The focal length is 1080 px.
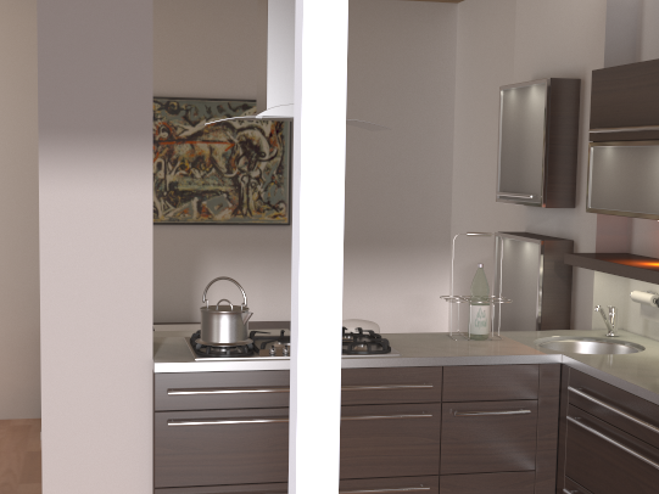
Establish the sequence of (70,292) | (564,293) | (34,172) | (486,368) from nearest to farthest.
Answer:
(70,292), (486,368), (564,293), (34,172)

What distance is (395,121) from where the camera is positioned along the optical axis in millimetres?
7138

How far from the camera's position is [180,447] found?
13.0ft

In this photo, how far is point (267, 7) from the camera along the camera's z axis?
4.05m

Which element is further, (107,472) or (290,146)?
(290,146)

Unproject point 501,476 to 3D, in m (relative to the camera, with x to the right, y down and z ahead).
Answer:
(0.68, 0.91, 4.23)

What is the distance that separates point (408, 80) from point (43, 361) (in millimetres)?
3899

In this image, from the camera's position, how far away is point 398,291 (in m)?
7.24

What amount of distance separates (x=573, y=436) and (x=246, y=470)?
4.13 feet

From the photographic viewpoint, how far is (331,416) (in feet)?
1.92

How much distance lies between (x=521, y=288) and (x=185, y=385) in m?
2.02

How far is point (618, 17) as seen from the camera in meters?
4.80

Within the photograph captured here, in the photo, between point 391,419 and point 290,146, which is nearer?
point 391,419

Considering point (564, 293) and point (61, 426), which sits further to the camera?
point (564, 293)

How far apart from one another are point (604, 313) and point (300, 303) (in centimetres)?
421

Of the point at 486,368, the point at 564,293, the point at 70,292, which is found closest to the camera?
the point at 70,292

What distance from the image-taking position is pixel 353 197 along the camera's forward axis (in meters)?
7.12

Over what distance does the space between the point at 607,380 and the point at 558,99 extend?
5.35ft

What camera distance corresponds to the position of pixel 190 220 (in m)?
6.89

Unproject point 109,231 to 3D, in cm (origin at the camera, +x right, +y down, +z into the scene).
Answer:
(-80, -5, 391)

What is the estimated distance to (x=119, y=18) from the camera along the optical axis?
3859 mm

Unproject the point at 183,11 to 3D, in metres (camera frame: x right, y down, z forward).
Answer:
(-0.91, -1.47, 6.79)

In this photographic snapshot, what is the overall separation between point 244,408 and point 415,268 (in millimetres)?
3397
